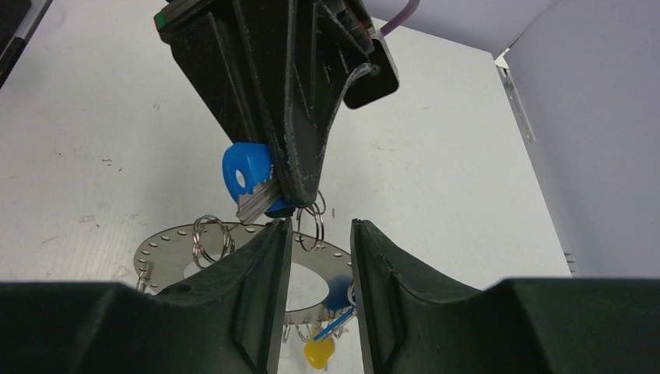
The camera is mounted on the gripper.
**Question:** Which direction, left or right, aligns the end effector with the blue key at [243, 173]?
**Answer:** left

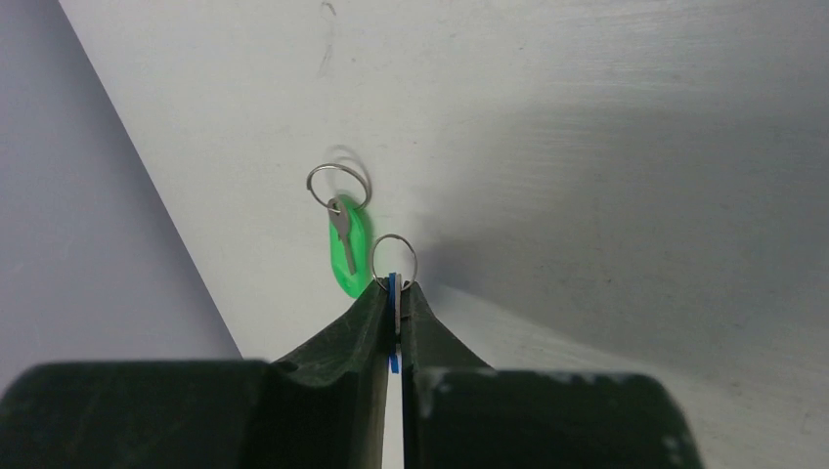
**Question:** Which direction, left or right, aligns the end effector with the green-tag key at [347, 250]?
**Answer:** left

